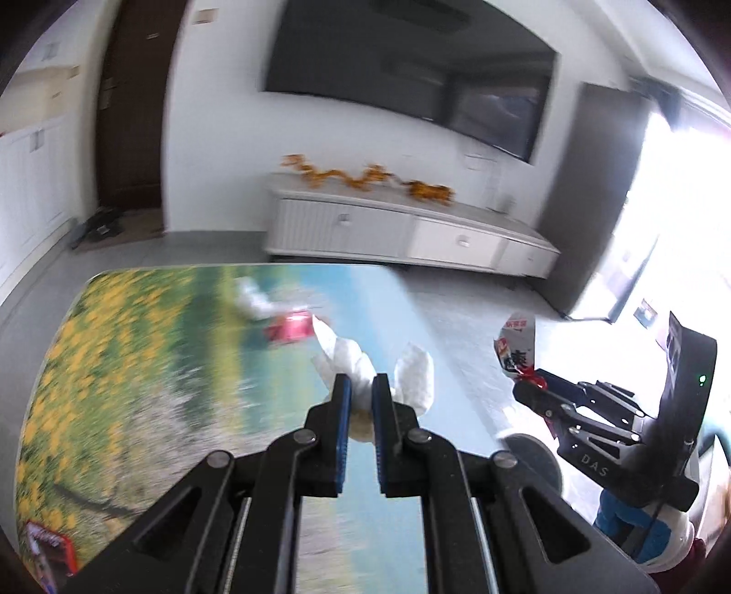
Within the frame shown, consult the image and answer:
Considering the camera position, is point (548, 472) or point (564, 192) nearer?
point (548, 472)

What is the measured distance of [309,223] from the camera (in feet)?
3.683

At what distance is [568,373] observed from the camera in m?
1.151

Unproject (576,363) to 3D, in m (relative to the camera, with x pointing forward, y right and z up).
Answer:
(1.233, 1.227, -0.318)

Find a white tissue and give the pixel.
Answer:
[352,361]

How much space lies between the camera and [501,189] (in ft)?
5.014

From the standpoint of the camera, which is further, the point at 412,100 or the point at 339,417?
the point at 412,100

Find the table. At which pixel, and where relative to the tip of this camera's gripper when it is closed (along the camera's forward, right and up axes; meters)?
[137,366], offset (0.115, -0.262, -0.034)

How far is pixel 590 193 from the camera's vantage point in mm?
1277

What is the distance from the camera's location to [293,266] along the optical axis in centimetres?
47.0

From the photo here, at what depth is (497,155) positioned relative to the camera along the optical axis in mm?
1369

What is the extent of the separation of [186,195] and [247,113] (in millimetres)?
519

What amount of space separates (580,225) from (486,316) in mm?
1001

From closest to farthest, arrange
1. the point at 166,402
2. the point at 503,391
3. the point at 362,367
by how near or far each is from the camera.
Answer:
the point at 362,367 < the point at 166,402 < the point at 503,391

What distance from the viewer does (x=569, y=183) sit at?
1429 mm

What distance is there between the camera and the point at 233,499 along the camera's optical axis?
5.6 centimetres

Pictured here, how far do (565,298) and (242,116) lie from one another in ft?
7.162

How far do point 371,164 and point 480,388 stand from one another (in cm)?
113.3

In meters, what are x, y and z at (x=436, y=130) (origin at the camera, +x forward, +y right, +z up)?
(1.222, 0.390, 0.927)
